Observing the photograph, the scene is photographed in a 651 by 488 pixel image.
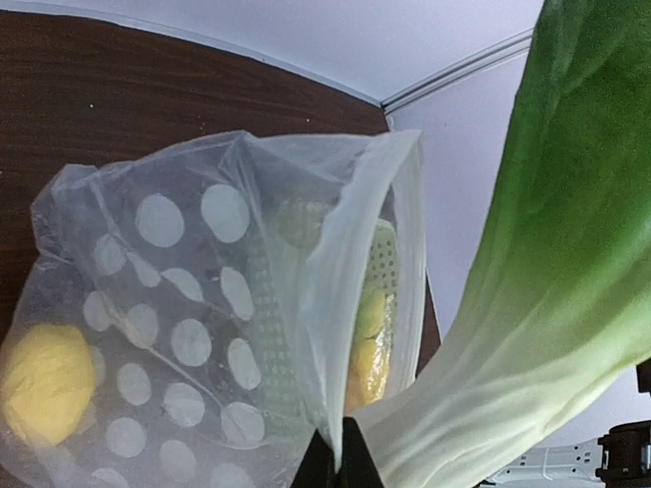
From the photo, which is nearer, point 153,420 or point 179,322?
point 153,420

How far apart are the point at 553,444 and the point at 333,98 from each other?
0.87 meters

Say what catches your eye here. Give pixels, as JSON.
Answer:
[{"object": "zipper", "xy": [404, 192]}]

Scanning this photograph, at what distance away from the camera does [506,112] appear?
0.62m

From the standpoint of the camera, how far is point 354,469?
0.214 feet

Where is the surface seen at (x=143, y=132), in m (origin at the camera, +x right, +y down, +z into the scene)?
(-0.212, -0.135, 0.325)

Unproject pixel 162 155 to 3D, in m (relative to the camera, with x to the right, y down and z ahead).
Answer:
(-0.186, -0.107, 0.327)

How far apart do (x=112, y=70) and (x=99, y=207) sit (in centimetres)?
18.4

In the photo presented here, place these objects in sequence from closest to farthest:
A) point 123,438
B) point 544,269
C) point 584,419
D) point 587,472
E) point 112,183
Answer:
point 544,269 → point 123,438 → point 112,183 → point 587,472 → point 584,419

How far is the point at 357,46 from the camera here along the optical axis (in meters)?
0.54

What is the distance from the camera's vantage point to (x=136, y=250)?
260mm

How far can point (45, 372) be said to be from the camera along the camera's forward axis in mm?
160

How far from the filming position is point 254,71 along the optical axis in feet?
1.54

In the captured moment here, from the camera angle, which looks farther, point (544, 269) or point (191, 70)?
point (191, 70)

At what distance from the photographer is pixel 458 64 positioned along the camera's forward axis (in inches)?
25.52

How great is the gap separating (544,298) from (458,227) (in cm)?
67.9

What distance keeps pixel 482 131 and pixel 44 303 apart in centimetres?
77.7

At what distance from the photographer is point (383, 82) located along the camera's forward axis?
27.05 inches
